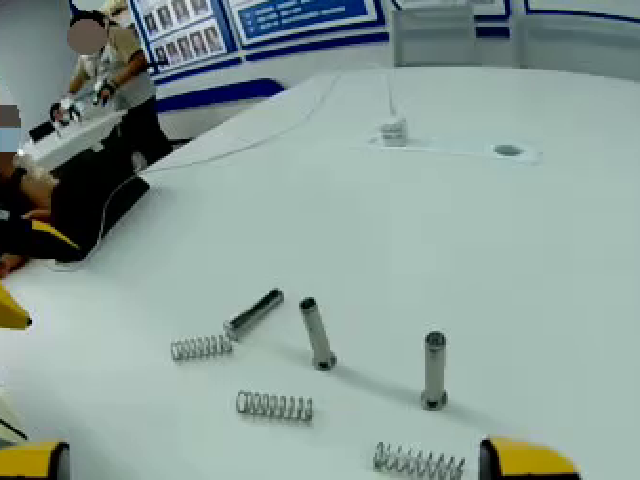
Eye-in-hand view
The distance from the camera to point (290, 92) exceeds that to the springs seen at (277, 408) by 84 cm.
Point (40, 140) appears at a camera distance of 262 cm.
Going straight from the springs seen at (277, 408) to point (8, 79) covers 475 cm.
The distance from the camera to point (300, 33) is 243 cm.
